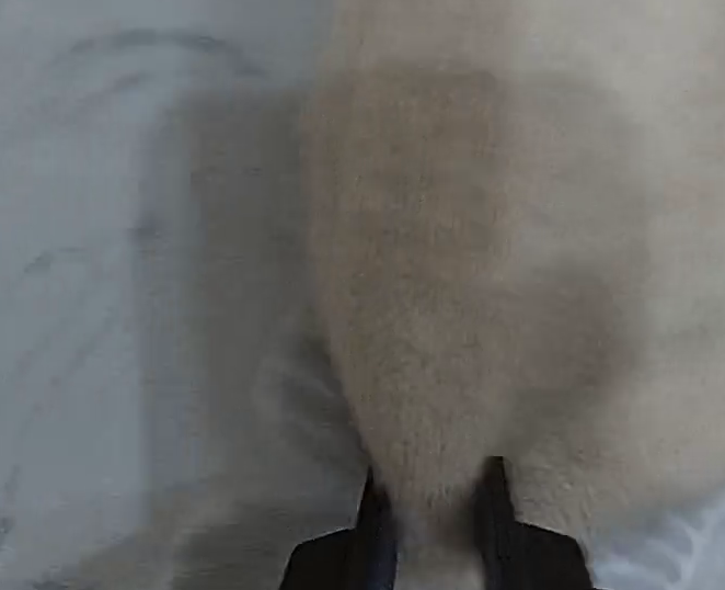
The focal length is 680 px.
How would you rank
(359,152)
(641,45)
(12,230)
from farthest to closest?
(641,45), (359,152), (12,230)

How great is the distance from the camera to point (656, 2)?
0.509ft

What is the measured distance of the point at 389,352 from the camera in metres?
0.13

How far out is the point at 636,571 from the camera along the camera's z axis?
0.16 meters

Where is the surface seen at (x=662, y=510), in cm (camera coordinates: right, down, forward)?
(7.8, 5.7, 16.0)

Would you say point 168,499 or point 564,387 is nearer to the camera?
point 168,499

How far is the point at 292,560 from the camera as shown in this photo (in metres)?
0.09

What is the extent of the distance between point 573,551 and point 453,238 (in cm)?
6.6

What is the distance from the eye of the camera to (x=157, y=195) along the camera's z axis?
0.11 m

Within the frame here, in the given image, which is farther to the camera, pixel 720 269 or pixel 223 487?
pixel 720 269

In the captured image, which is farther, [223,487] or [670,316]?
[670,316]

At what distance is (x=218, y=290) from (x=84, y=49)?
0.05 metres

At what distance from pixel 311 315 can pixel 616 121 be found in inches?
3.31

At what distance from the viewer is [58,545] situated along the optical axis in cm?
10.4

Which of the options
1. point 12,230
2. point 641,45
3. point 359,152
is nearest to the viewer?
point 12,230

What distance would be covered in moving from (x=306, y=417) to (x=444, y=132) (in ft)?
0.20

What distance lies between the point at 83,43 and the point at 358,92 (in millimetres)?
53

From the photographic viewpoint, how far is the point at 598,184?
143 mm

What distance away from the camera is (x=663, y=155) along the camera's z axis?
150 millimetres

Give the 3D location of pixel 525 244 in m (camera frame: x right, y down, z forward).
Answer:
(0.034, -0.011, 0.137)

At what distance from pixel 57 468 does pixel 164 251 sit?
1.65 inches

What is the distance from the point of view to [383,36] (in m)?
0.13

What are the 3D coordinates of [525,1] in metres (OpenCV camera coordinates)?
(0.035, -0.066, 0.139)
